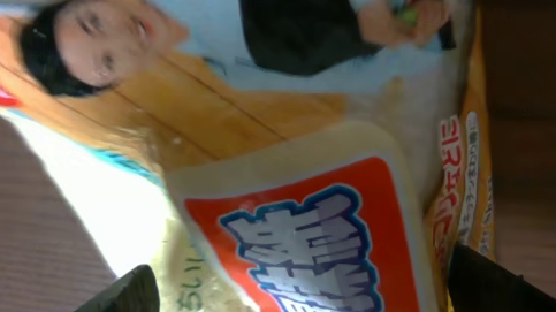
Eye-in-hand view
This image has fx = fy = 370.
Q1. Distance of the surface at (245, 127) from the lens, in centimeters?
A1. Around 6.6 cm.

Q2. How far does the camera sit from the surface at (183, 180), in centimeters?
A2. Around 7.3 cm.

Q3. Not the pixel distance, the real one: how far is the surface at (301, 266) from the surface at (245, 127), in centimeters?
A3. Around 3.2 cm.

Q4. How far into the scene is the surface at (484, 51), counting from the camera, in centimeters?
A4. Around 9.9 cm.

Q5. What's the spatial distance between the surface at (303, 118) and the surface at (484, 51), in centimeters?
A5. Around 6.5 cm.

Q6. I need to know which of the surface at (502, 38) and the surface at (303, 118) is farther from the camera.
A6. The surface at (502, 38).

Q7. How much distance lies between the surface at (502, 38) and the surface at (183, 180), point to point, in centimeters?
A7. Around 9.0 cm.

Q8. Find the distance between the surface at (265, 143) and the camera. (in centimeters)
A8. Around 6.7 cm.

